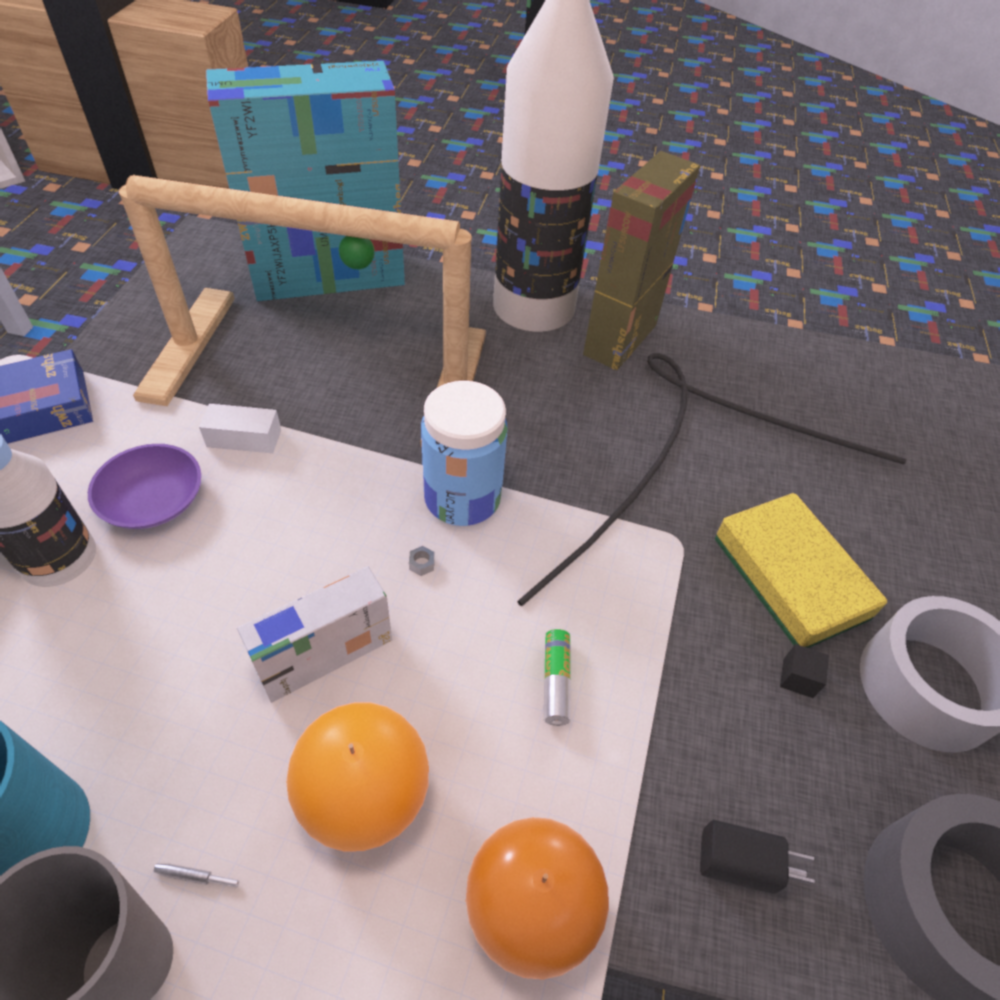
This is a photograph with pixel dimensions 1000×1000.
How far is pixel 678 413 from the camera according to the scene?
2.297 feet

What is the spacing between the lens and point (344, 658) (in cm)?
52.1

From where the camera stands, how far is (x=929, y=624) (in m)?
0.55

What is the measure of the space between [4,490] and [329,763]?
282 mm

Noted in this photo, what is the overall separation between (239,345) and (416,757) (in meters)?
0.47

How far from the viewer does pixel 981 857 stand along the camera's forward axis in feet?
1.54

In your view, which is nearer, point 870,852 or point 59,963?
point 59,963

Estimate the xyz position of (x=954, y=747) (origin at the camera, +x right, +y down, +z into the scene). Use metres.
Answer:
(0.310, 0.169, 0.510)

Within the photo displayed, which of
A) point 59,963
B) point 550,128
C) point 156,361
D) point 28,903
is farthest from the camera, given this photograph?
point 156,361

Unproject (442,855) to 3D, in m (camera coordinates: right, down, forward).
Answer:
(-0.035, 0.217, 0.456)

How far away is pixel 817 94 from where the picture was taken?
100.86 inches

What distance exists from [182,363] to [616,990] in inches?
34.95

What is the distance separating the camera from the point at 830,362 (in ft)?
2.52

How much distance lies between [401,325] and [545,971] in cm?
58.2

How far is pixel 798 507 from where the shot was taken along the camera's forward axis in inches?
23.92

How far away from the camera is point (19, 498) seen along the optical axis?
48.9 centimetres

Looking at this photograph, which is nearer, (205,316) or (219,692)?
(219,692)
